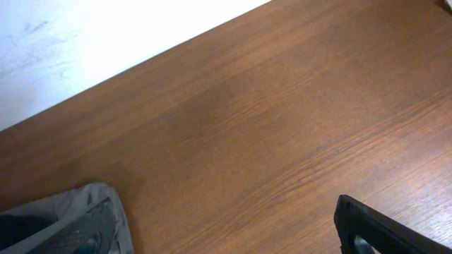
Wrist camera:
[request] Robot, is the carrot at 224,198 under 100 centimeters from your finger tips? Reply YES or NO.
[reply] carrot not found
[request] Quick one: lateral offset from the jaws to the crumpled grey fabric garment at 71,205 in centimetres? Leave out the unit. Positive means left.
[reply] +26.5
